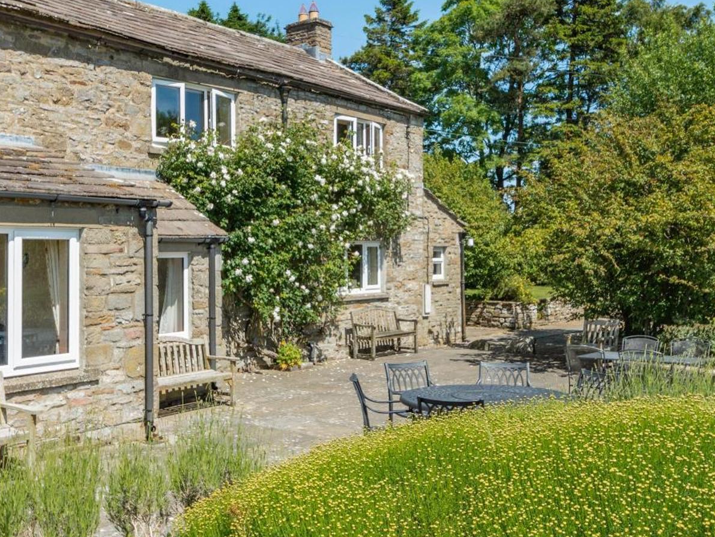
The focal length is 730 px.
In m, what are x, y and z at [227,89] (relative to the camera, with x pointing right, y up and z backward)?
(-2.75, 3.82, -15.40)

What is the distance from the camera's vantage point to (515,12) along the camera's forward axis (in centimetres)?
3498

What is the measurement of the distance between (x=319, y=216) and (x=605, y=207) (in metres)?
5.91

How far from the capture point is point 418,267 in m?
20.8

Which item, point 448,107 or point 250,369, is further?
point 448,107

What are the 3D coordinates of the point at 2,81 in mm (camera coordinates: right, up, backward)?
(-5576, 2941, -11421)

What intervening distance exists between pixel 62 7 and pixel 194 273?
5.35 meters

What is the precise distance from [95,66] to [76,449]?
364 inches

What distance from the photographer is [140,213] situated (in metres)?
10.1

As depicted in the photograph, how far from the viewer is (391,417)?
323 inches

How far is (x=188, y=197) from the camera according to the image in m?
14.2

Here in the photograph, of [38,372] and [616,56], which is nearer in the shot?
[38,372]

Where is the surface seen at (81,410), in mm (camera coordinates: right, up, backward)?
(-3484, -1779, -9474)

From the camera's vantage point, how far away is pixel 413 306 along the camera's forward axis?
811 inches

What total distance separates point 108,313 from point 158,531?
503 centimetres

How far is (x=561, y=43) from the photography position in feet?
121

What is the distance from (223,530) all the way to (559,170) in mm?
12879

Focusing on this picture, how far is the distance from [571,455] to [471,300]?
884 inches

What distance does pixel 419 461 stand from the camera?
5.52m

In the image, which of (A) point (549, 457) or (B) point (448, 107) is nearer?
(A) point (549, 457)

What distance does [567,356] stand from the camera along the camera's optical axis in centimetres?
1404

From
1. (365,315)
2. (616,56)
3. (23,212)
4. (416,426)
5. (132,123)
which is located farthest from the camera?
(616,56)

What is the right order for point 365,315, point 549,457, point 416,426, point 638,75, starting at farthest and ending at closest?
point 638,75, point 365,315, point 416,426, point 549,457
